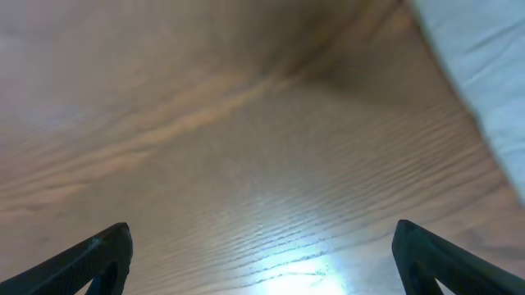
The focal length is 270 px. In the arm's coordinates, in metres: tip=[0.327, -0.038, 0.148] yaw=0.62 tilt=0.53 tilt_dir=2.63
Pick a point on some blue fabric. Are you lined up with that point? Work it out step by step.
Blue fabric: pixel (472, 28)
Going straight down, the gripper lands at: (302, 190)
Gap right in the picture ≈ 0.140 m
Gap up in the picture ≈ 0.138 m
Picture right, in the arm's axes = (cos(yaw), sin(yaw)) = (cos(0.62), sin(0.62)) = (0.814, 0.581)
Picture up, in the arm's axes = (-sin(yaw), cos(yaw)) = (-0.581, 0.814)
Move = gap right * picture right + gap up * picture up = 0.140 * (0.814, 0.581) + 0.138 * (-0.581, 0.814) = (0.034, 0.194) m
Goal = tip + move = (0.327, -0.038) + (0.034, 0.194) = (0.361, 0.156) m
Distance to move = sqrt(0.034^2 + 0.194^2) = 0.197 m
Lined up (within 0.02 m)? 0.197 >= 0.02, so no
